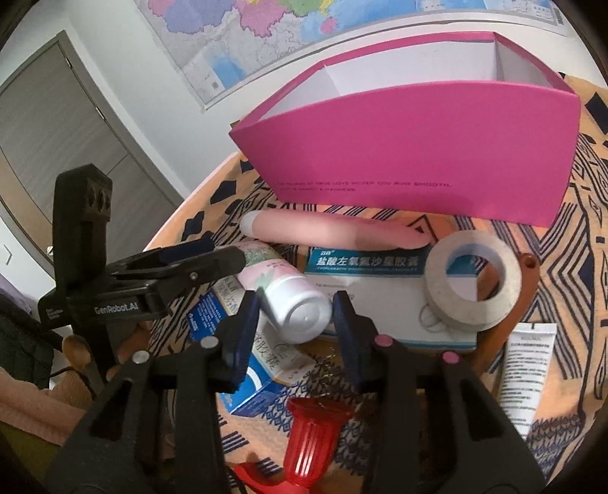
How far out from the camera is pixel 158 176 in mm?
1185

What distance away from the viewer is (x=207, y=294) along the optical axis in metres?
0.189

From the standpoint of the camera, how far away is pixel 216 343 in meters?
0.075

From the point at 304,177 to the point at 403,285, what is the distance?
5.34 inches

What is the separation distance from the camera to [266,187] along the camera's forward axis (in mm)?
319

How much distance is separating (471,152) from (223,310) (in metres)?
0.201

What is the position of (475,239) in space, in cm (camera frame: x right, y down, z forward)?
(10.3, 0.0, 10.4)

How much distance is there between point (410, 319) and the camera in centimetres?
10.8

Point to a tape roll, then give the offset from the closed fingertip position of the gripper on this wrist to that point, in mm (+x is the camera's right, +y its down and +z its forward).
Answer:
[437, 289], offset (70, -12, -29)

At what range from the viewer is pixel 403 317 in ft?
0.364

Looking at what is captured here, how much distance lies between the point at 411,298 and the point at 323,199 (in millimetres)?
141

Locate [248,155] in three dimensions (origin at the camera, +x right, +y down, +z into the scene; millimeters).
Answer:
(-48, -87, 227)

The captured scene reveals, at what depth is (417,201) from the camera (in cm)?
16.5

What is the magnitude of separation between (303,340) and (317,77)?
360mm

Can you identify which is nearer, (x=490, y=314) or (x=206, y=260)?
(x=490, y=314)

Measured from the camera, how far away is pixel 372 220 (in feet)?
0.504

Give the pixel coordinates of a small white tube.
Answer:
(526, 365)

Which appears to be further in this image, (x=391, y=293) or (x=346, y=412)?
(x=391, y=293)

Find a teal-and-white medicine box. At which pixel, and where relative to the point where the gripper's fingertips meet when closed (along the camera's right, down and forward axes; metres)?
(380, 281), offset (0.050, -0.011, 0.003)
